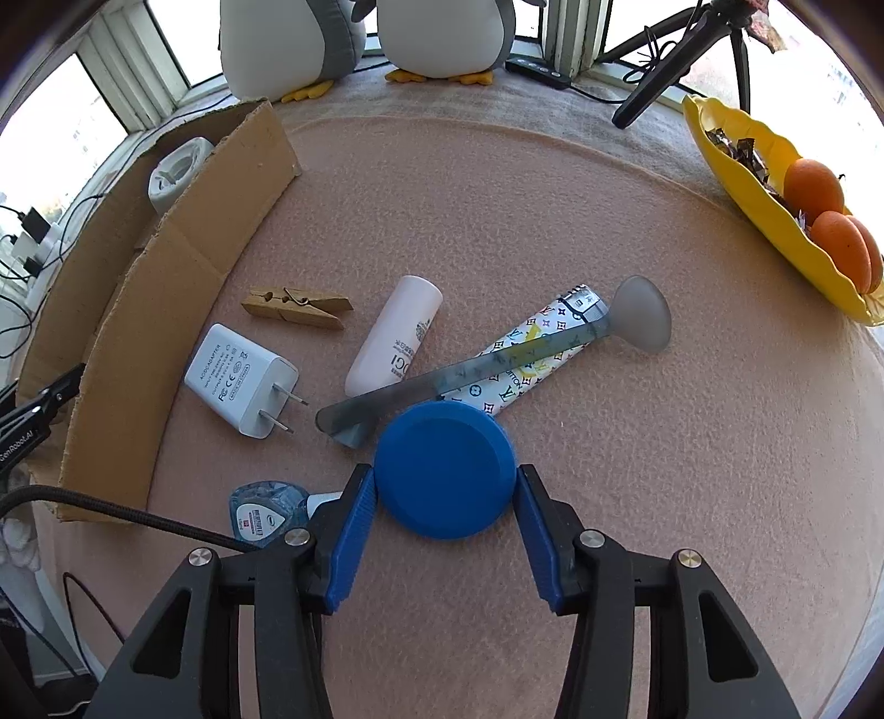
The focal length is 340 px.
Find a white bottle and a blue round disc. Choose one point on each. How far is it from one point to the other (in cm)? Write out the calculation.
White bottle: at (395, 337), depth ≈ 12.7 cm
Blue round disc: at (445, 470), depth ≈ 11.0 cm
Difference in the image plane ≈ 5.0 cm
Depth difference = 12.7 - 11.0 = 1.7 cm
Total distance = sqrt(difference in the image plane^2 + depth difference^2) = sqrt(5.0^2 + 1.7^2) = 5.3 cm
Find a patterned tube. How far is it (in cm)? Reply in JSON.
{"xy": [538, 326], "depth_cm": 13.2}
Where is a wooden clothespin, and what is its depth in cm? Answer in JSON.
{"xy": [295, 307], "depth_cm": 14.2}
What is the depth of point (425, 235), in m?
0.162
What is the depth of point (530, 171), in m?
0.174
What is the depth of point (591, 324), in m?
0.129
